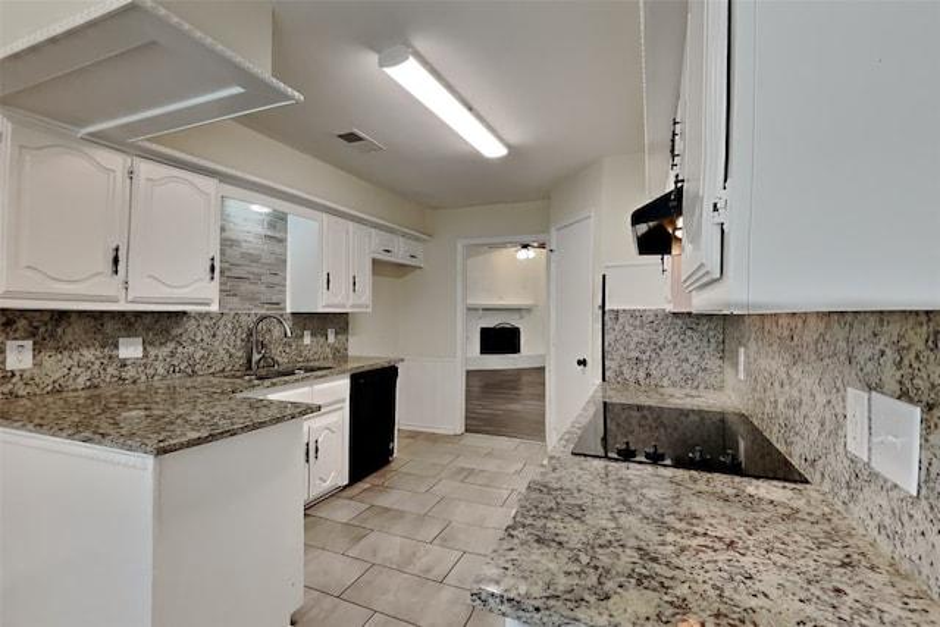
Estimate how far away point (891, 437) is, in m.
0.680
